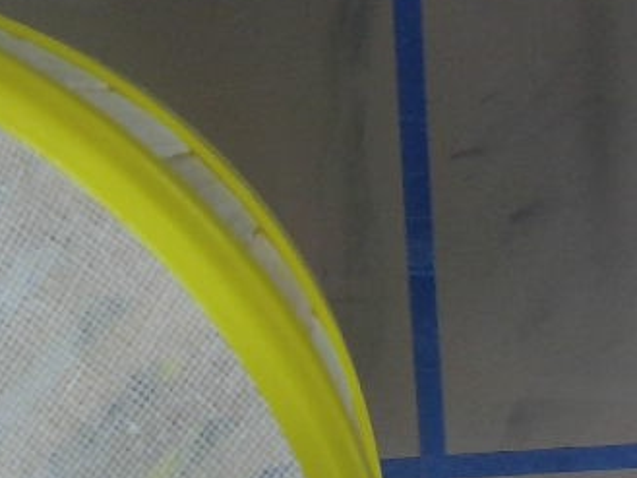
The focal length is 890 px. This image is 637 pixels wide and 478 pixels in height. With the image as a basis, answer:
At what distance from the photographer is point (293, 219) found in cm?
33.1

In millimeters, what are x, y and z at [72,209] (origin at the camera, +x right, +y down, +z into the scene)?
(-43, -5, 156)

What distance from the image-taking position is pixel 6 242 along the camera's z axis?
163 mm

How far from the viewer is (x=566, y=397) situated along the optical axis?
336 mm

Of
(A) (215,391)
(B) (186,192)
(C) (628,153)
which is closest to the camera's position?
(B) (186,192)

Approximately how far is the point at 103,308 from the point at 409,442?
0.203m

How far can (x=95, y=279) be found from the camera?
0.528ft

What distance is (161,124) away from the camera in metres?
0.121

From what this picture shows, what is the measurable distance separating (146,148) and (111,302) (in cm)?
5.8

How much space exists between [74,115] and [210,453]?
0.251 ft

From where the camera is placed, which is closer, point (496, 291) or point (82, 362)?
point (82, 362)

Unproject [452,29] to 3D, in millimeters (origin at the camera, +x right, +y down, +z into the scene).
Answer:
(47, -74, 320)

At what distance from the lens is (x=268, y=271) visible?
0.113m

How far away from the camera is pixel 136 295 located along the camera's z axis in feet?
0.523

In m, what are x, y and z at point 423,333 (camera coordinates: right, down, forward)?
(0.039, 0.036, 0.335)

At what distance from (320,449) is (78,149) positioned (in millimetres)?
48

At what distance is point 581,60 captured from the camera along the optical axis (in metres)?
0.320

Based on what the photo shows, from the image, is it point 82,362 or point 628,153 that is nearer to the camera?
point 82,362

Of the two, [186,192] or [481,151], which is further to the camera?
[481,151]

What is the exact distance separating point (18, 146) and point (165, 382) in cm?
4.9

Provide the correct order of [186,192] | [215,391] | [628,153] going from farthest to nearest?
1. [628,153]
2. [215,391]
3. [186,192]

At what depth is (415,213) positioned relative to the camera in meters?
0.329

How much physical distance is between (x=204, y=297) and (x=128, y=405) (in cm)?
6.8
